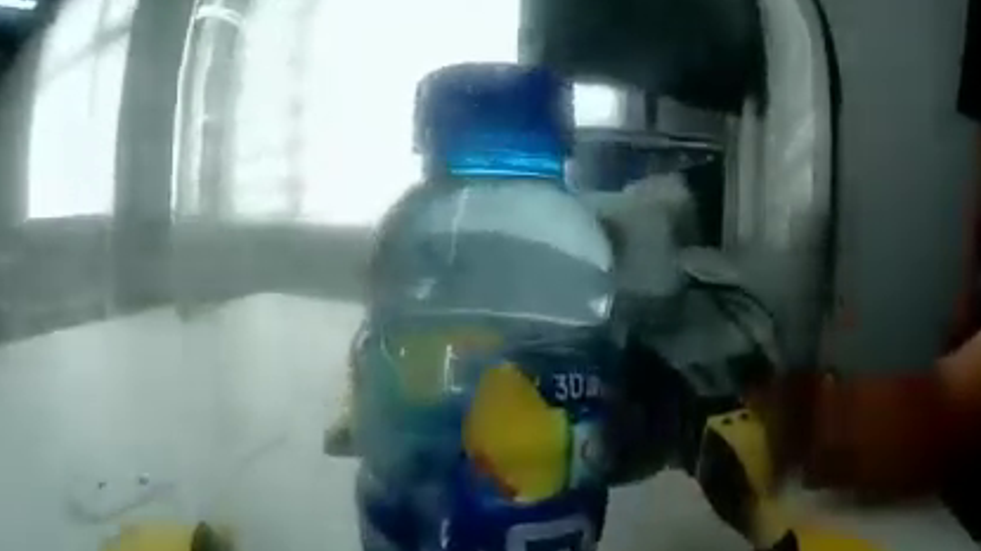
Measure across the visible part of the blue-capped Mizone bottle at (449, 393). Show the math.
Physical span ≈ 5.6 cm
Edge pixels: (355, 393), (611, 393)
Span in the image = 611 - 355 = 256 px
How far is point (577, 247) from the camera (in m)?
0.10
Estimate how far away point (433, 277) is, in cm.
9.7
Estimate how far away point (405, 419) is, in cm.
10.0
